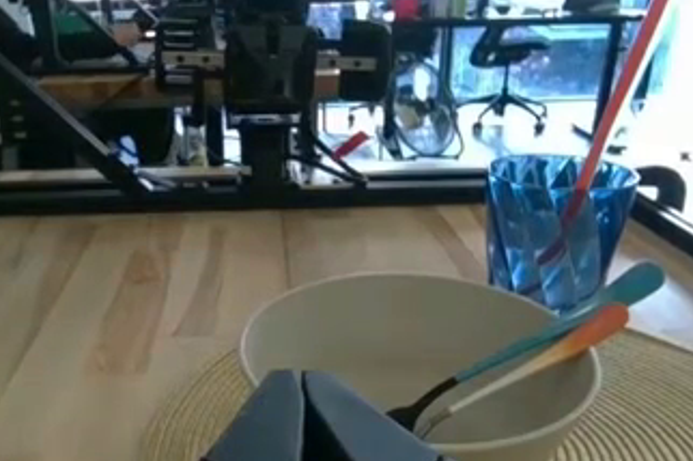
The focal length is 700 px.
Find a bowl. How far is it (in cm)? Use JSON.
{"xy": [386, 328], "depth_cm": 41.7}
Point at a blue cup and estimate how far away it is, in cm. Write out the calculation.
Location: (547, 259)
Edges: (490, 220), (617, 243)
Size in the image = √((617 - 490)² + (243 - 220)²) = 129 px
Actual size ≈ 7.4 cm
Distance from the camera = focal length · actual size / size in the image = 700 · 7.4 / 129 = 40.2 cm
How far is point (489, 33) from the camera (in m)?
3.934
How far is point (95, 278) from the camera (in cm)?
59.6
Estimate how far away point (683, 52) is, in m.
4.092
